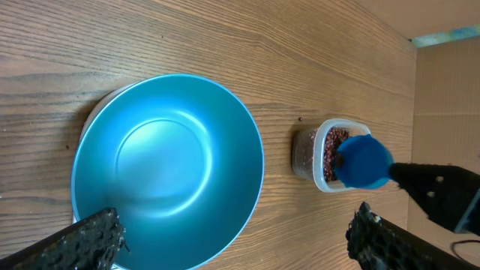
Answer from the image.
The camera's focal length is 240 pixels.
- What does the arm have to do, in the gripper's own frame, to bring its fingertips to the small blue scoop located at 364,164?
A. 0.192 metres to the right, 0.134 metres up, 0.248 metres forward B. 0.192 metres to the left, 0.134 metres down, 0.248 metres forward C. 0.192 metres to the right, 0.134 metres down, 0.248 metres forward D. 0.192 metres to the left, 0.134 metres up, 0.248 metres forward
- C.
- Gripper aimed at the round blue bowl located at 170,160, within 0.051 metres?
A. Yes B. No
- B.
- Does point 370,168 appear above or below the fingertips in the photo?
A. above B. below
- A.
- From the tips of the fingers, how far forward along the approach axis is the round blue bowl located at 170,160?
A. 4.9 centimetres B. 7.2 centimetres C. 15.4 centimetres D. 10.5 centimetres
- C.
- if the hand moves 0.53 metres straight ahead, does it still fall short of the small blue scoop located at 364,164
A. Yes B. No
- B.
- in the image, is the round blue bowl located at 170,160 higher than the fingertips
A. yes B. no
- A.
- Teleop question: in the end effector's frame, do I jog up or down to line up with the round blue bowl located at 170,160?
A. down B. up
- A.
